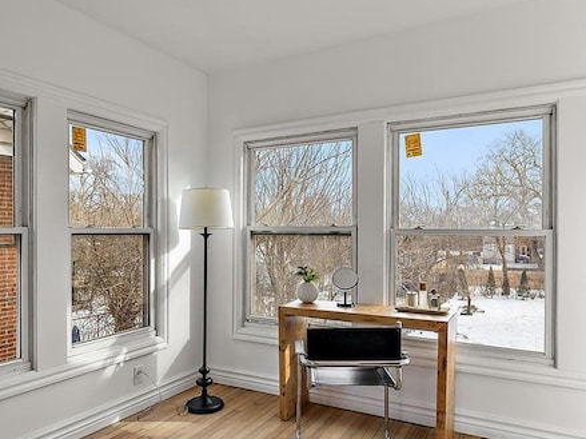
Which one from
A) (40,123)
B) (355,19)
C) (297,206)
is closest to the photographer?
(40,123)

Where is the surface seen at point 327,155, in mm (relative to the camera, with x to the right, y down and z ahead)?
(258, -488, 3613)

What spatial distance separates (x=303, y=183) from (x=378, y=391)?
1.64 m

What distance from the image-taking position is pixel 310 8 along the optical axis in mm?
2944

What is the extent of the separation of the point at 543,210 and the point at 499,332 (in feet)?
2.67

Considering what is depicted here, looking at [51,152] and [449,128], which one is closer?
[51,152]

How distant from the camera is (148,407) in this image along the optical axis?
129 inches

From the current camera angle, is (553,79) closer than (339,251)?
Yes

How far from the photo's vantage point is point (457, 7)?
2.98 meters

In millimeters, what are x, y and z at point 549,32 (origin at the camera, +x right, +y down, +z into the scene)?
(1493, -1093, 2893)

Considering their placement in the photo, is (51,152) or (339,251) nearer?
(51,152)

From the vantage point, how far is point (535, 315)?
2.99 metres

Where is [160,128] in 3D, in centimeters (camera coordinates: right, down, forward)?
(-101, -69, 349)

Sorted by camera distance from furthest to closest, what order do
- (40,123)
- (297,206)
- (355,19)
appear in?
(297,206) → (355,19) → (40,123)

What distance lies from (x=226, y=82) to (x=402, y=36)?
1459mm

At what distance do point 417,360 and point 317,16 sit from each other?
2.35m

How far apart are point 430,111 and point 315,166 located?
0.92m

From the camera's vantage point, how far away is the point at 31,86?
8.37 ft

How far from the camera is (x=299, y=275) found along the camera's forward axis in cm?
336

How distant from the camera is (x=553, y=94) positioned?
2866 millimetres

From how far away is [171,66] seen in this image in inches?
143

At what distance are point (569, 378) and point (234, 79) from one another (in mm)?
3151

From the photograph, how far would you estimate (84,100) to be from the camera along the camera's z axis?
2.87 meters
